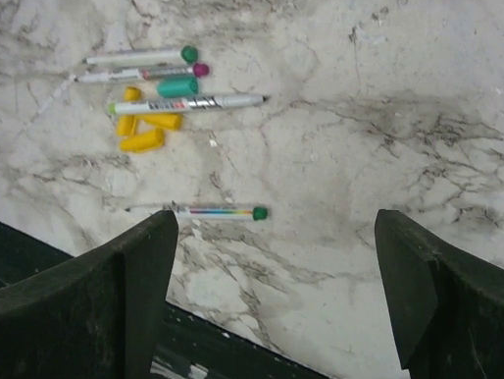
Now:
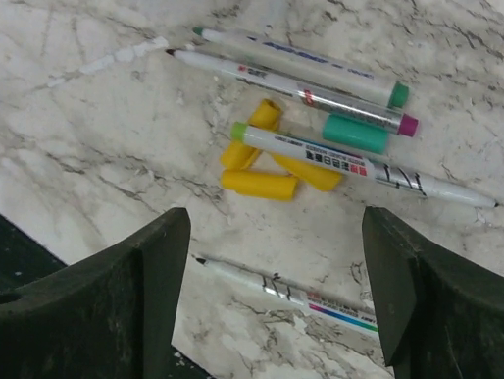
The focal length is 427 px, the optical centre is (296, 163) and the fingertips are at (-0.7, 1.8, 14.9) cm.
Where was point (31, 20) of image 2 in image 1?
[7, 92]
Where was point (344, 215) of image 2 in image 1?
[194, 143]
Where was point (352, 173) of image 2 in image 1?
[177, 109]
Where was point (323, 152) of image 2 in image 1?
[158, 102]
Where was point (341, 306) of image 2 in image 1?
[210, 206]
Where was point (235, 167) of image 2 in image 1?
[126, 135]
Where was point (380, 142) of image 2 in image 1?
[192, 86]
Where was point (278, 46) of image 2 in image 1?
[124, 51]
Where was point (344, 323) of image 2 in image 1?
[216, 217]
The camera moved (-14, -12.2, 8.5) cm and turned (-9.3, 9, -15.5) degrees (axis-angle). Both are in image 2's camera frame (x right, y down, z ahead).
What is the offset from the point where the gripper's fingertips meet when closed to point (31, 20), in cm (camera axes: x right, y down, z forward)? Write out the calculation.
In image 1: (7, 92)
Lens distortion: small
With the camera's turn undone = (7, 92) rotated by (9.3, -9, 15.5) degrees = (-78, -98)
Disparity in y = -98 - 20 = -118 px
Pixels from centre = -98 - 163 = -261 px
Depth = (focal length * move down - pixels from centre * move ahead) / disparity = (427 * (-12.2) - (-261) * 8.5) / (-118) = (-5209.4 - (-2218.5)) / (-118) = -2990.9 / (-118) = 25.3 cm
Right of the camera ≈ -15.9 cm
Down from the camera ≈ -8.6 cm
Offset = (right, down, depth) - fingertips = (-15.9, -8.6, 25.3) - (-0.7, 1.8, 14.9) = (-15.2, -10.4, 10.4) cm
Between the fingers? no
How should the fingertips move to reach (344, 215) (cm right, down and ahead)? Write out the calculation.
In image 1: (194, 143)
Lens distortion: small
With the camera's turn undone = (194, 143) rotated by (9.3, -9, 15.5) degrees = (136, 32)
Disparity in x = 136 - 344 = -208 px
Pixels from centre = 136 - 296 = -160 px
Depth = (focal length * move right - pixels from centre * move ahead) / disparity = (427 * (-14) - (-160) * 8.5) / (-208) = (-5978 - (-1360)) / (-208) = -4618 / (-208) = 22.2 cm
Right of the camera = (x - centre x) * depth / focal length = (344 - 296) * 22.2 / 427 = 2.5 cm
Down from the camera = (y - centre y) * depth / focal length = (215 - 163) * 22.2 / 427 = 2.7 cm
Offset = (right, down, depth) - fingertips = (2.5, 2.7, 22.2) - (-0.7, 1.8, 14.9) = (3.2, 0.9, 7.3) cm
Between the fingers? no
